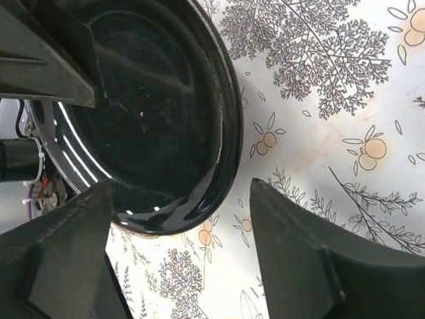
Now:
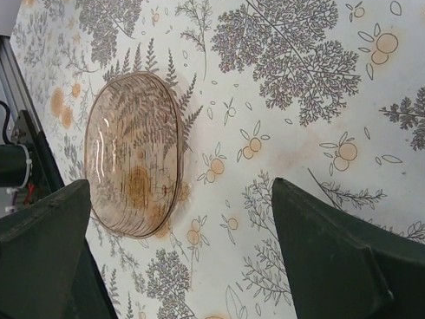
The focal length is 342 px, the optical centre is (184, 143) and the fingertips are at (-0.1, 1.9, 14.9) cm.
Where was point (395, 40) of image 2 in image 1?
out of view
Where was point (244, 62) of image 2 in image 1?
[255, 48]
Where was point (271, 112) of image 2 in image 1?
[286, 103]
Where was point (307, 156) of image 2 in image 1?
[328, 153]
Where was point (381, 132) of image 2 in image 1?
[415, 126]
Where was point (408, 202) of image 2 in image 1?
out of view
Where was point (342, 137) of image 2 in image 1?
[368, 132]
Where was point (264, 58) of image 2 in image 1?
[278, 42]
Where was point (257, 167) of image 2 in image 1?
[272, 164]
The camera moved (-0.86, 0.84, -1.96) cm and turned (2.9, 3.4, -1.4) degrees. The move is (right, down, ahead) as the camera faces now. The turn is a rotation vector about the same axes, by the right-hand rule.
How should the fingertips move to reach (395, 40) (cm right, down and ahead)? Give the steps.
Match in image 1: out of view, so can't triangulate
Depth by eye ≈ 17.3 cm
Right of the camera ≈ 10.9 cm
Down from the camera ≈ -5.3 cm
Offset = (right, down, depth) - fingertips = (10.9, -5.3, 17.3) - (-0.1, 1.9, 14.9) = (11.0, -7.2, 2.4) cm
Between the fingers? no
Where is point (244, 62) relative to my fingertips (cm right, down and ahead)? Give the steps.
Match in image 1: (255, 48)
Lens distortion: small
Without the rotation = (255, 48) rotated by (-2.9, -3.4, 1.4) degrees = (235, 69)
Shift in x = 235 - 244 = -9 px, too small to triangulate
Depth by eye ≈ 24.2 cm
Right of the camera = (x - centre x) × depth / focal length = (244 - 184) × 24.2 / 342 = 4.2 cm
Down from the camera = (y - centre y) × depth / focal length = (62 - 143) × 24.2 / 342 = -5.7 cm
Offset = (right, down, depth) - fingertips = (4.2, -5.7, 24.2) - (-0.1, 1.9, 14.9) = (4.3, -7.6, 9.3) cm
Between the fingers? no
